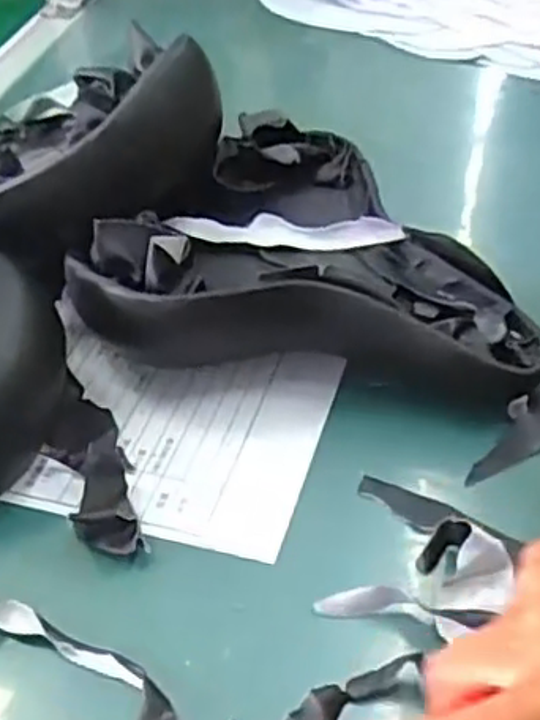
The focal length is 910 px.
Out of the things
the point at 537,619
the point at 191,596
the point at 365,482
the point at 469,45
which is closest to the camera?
the point at 537,619

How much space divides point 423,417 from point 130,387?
15.6cm

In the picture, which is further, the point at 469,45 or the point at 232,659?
the point at 469,45

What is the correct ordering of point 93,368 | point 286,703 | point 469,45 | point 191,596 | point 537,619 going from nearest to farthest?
point 537,619 → point 286,703 → point 191,596 → point 93,368 → point 469,45

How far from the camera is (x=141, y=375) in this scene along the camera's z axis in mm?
492

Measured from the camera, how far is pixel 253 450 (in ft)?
1.477

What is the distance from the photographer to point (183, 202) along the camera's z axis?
0.503 meters

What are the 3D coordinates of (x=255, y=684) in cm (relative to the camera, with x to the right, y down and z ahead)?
(-0.6, 12.8, 35.4)

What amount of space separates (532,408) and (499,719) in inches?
9.42

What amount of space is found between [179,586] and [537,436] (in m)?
0.190

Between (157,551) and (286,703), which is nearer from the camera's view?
(286,703)

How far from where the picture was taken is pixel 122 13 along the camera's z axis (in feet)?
2.818

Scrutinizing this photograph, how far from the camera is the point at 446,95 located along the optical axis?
80.7 cm

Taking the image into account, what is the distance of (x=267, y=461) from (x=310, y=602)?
83 mm

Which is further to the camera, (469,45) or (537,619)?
(469,45)

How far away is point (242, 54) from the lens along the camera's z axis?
2.866 ft

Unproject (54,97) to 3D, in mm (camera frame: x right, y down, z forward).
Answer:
(-133, -162, 573)

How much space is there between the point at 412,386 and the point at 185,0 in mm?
576

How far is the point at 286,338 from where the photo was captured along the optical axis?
0.466m

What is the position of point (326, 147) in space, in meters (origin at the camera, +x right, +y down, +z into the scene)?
(0.033, -0.125, 0.538)

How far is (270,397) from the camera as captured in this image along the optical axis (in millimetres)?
475

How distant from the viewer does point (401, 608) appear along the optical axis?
379 millimetres

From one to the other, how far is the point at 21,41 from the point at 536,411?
25.19 inches
